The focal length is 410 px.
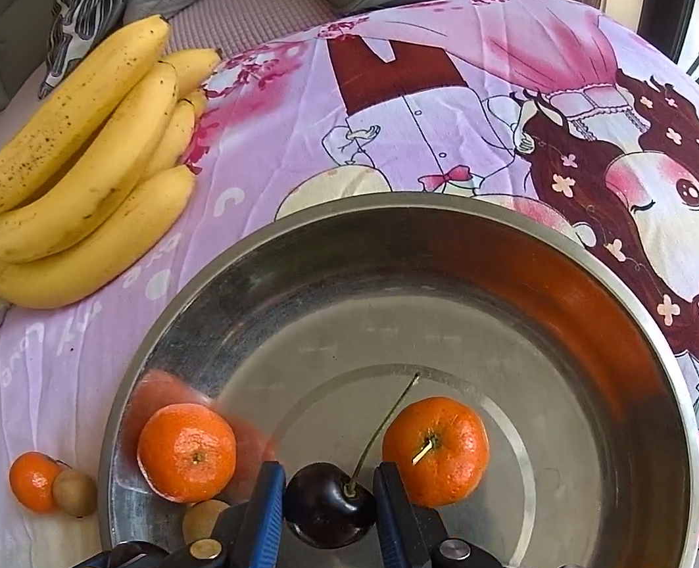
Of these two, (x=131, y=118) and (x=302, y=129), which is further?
(x=302, y=129)

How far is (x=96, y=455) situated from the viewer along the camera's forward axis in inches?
6.61

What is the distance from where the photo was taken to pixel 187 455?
5.07 inches

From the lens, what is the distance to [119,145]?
19.0 centimetres

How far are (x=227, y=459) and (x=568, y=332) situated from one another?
0.471ft

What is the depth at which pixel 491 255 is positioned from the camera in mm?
154

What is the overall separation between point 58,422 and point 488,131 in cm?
29.9

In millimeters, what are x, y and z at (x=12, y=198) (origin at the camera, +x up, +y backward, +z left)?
(64, -176, 196)

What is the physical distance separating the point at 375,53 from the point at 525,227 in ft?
0.663

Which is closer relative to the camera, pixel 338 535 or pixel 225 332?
pixel 338 535

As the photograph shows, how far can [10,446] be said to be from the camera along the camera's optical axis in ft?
0.593

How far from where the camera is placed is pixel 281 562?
0.133 meters

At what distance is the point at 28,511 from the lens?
16.0cm

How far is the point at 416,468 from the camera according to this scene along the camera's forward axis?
0.116 m

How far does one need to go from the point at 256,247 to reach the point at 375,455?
0.315 ft

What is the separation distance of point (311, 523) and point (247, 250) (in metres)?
0.107

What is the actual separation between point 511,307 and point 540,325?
14 millimetres

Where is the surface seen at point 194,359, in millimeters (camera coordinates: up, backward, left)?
(-31, -163, 67)

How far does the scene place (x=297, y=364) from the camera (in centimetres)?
17.1

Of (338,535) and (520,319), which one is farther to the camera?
(520,319)

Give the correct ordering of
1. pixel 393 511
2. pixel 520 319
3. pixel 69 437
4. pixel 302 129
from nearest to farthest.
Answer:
pixel 393 511 < pixel 520 319 < pixel 69 437 < pixel 302 129

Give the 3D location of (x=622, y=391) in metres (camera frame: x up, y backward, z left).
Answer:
(-0.035, -0.125, -0.105)

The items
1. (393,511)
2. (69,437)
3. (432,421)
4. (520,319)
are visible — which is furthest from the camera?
(69,437)
